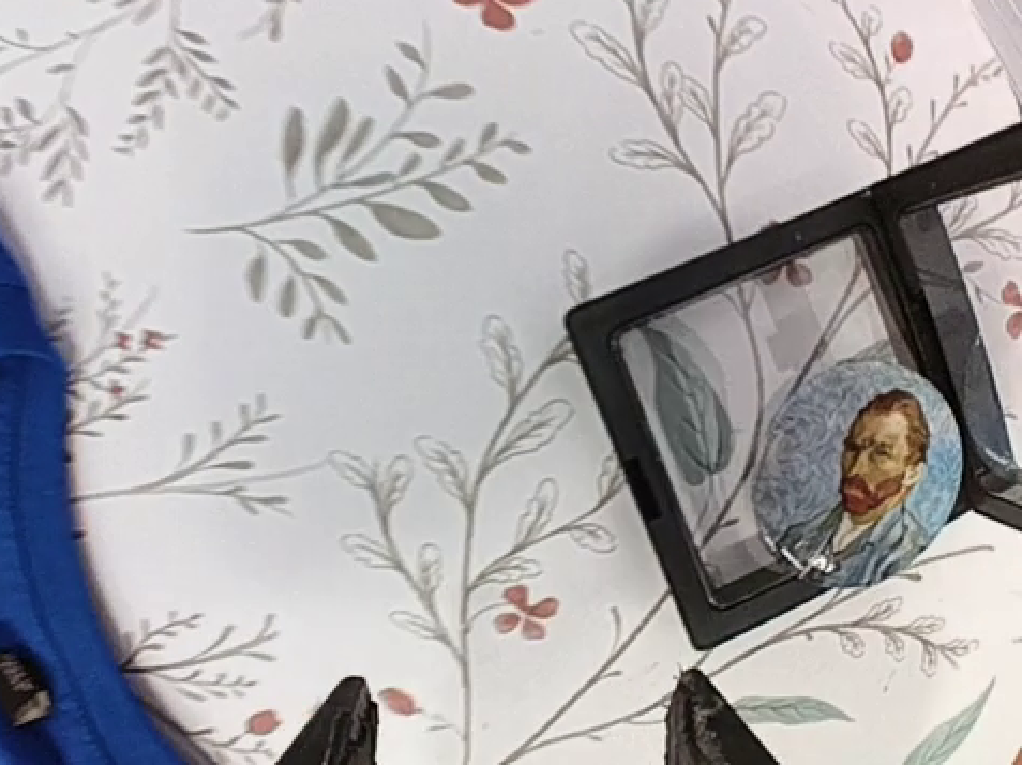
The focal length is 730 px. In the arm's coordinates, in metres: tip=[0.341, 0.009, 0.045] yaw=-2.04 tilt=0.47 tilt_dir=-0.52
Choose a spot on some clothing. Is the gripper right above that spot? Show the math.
Clothing: pixel (877, 551)
Spot straight below the gripper: (513, 606)
Offset right in the image ≈ 0.069 m
Offset up in the image ≈ 0.010 m
Image right, in the arm's axes = (cos(yaw), sin(yaw)) = (cos(-2.04), sin(-2.04)) = (-0.452, -0.892)
Image up, in the arm's axes = (-sin(yaw), cos(yaw)) = (0.892, -0.452)
Move = offset right * image right + offset up * image up = 0.069 * (-0.452, -0.892) + 0.010 * (0.892, -0.452) = (-0.022, -0.066) m
Goal = tip + move = (0.341, 0.009) + (-0.022, -0.066) = (0.319, -0.057) m
Length of the move = sqrt((-0.022)^2 + (-0.066)^2) = 0.070 m
Lined up (within 0.02 m)? 0.070 >= 0.02, so no
